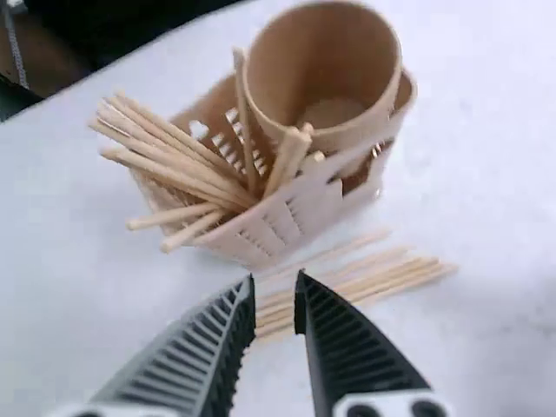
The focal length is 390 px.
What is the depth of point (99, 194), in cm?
39.7
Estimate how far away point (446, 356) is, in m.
0.306
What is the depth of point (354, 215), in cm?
34.9
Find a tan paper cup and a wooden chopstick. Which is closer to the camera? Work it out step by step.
Tan paper cup: at (323, 65), depth ≈ 23.1 cm
Wooden chopstick: at (176, 215), depth ≈ 20.5 cm
Compare the depths: 20.5 < 23.1
Answer: wooden chopstick
